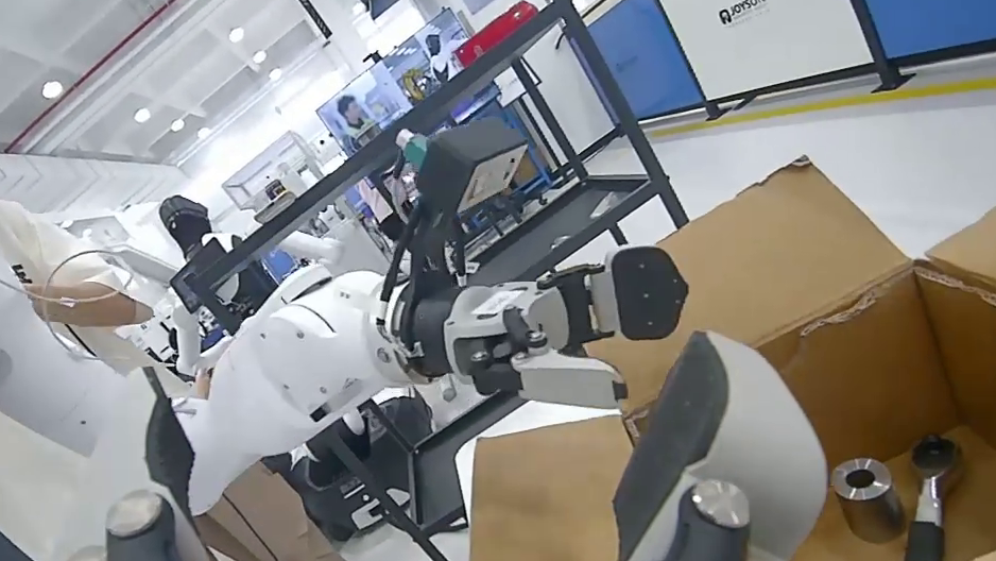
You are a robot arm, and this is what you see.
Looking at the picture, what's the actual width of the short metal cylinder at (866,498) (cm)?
3.8
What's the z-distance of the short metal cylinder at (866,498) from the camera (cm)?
35.4
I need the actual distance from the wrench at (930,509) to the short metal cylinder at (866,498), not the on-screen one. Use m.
0.045
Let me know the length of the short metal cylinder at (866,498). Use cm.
6.2
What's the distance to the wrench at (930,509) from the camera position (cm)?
34.4
